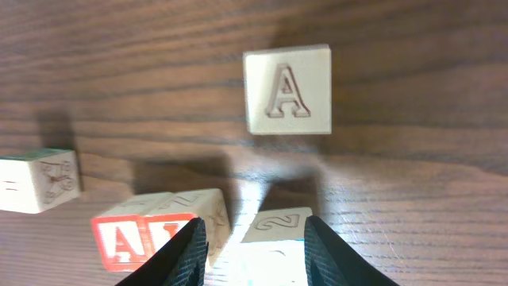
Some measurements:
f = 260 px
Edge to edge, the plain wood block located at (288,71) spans 3.0 cm.
